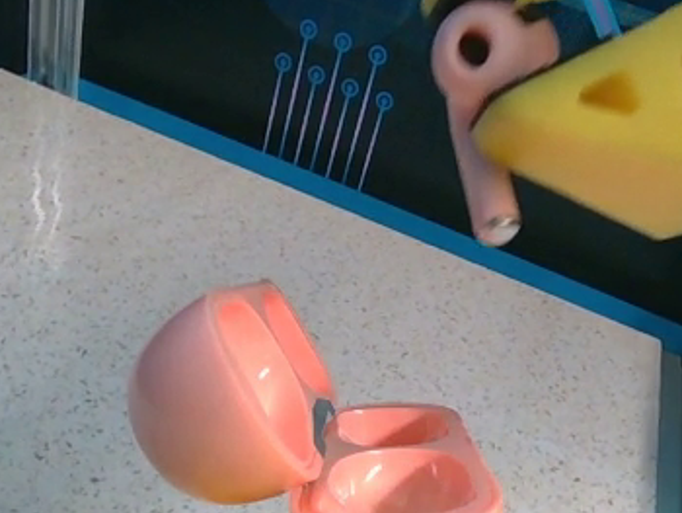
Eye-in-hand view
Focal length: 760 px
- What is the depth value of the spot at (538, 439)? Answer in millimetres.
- About 489 millimetres.
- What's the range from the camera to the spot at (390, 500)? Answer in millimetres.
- Its depth is about 80 millimetres.
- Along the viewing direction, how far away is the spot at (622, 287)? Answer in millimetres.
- I'd say 705 millimetres.
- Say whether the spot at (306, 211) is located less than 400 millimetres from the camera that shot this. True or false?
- False.
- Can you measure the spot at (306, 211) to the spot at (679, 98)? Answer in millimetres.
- roughly 614 millimetres
